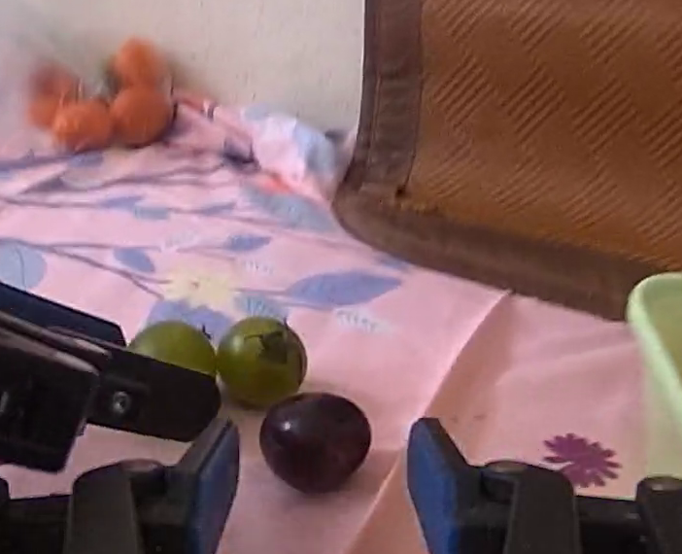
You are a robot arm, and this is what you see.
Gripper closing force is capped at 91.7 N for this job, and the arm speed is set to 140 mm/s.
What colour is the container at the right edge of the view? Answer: Pale green
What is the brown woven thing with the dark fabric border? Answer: A woven mat
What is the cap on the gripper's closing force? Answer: The closing force is capped at 91.7 N.
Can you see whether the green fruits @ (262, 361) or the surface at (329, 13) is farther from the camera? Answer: the surface at (329, 13)
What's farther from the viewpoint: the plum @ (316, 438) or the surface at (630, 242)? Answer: the surface at (630, 242)
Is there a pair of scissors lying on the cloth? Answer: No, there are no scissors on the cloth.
